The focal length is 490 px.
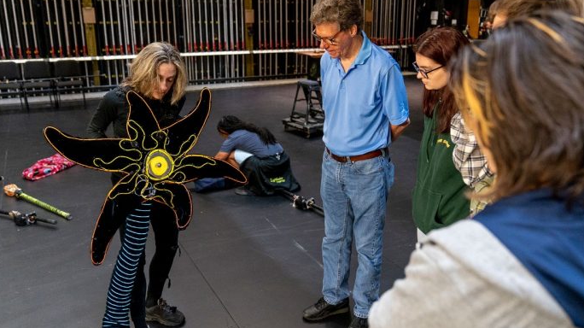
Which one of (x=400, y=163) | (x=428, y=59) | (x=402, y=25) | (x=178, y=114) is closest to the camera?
(x=428, y=59)

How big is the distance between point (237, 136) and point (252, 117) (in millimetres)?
2976

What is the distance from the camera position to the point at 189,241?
11.2ft

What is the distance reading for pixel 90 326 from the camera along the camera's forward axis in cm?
250

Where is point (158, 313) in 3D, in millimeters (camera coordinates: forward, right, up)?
(2468, -666, -748)

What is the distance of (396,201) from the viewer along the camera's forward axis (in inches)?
164

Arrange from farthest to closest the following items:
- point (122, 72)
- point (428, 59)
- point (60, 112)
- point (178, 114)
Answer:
point (122, 72) → point (60, 112) → point (178, 114) → point (428, 59)

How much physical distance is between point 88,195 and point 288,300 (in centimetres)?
244

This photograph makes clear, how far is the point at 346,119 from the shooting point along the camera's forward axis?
2.16 m

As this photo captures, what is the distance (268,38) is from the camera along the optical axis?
1034cm

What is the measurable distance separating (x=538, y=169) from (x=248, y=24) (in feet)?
32.8

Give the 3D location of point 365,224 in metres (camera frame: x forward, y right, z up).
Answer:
(2.23, 0.34, -0.28)

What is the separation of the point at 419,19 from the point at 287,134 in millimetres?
6996

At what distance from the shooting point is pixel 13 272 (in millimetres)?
3017

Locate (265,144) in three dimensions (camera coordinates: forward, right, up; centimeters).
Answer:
(433, -24, 17)

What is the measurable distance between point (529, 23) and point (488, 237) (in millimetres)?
280

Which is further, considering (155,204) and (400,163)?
(400,163)

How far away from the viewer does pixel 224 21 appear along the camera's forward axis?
9.73m

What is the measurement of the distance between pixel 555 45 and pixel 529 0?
1010 mm

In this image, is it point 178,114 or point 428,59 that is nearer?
point 428,59

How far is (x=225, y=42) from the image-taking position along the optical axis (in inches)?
388

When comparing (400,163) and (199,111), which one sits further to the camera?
(400,163)

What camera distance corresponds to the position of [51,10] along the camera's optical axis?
8.50 m
